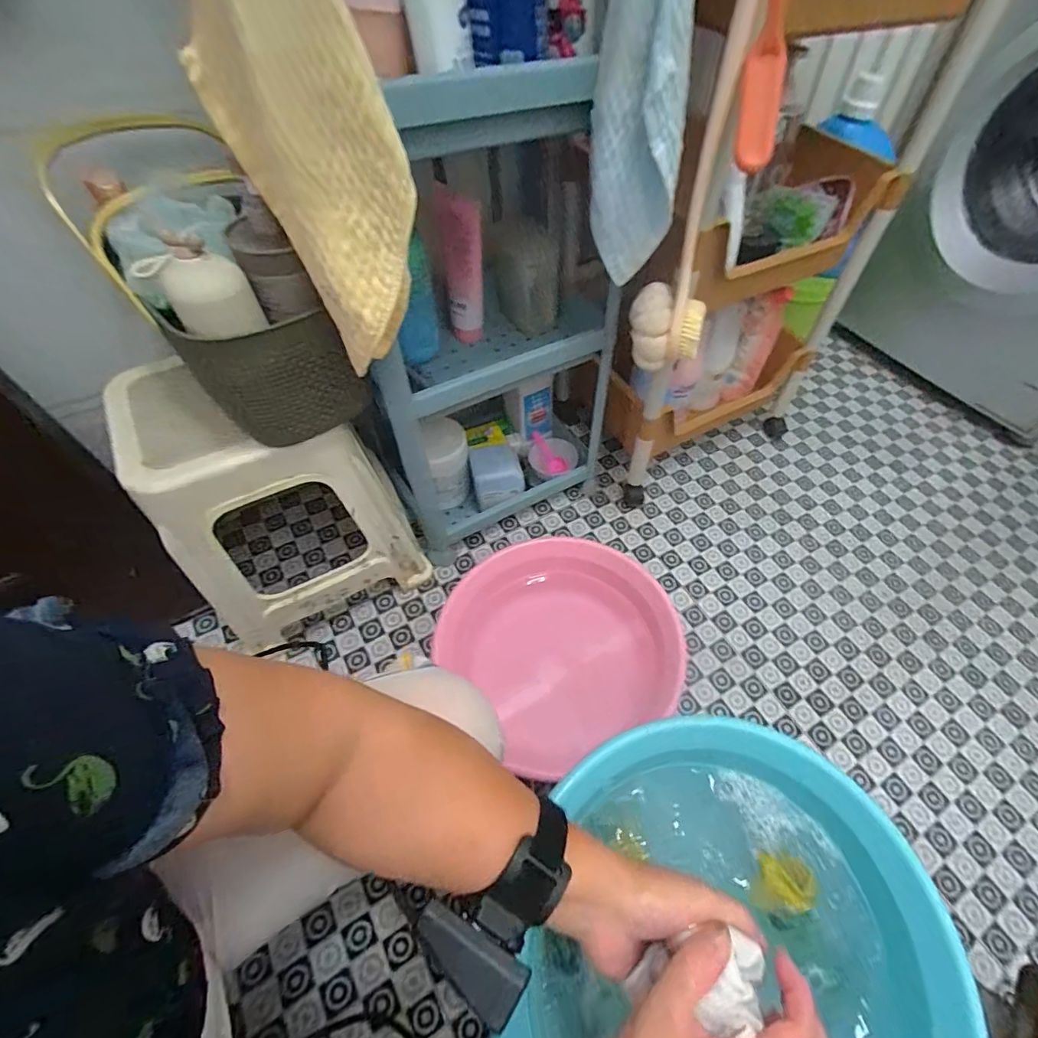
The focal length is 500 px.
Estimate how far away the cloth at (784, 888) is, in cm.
44.3
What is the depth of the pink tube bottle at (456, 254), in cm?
69.5
